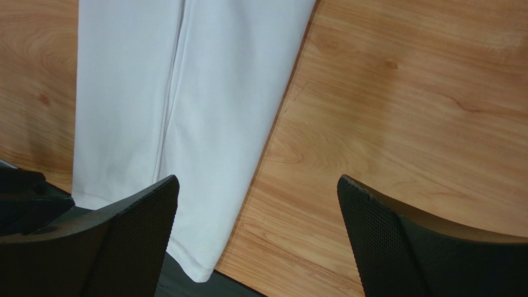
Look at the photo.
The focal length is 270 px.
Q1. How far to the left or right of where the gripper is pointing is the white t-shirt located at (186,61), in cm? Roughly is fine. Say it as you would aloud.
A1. Left: seven centimetres

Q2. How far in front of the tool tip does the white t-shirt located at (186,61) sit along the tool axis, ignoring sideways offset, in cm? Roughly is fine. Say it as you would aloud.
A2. Thirteen centimetres

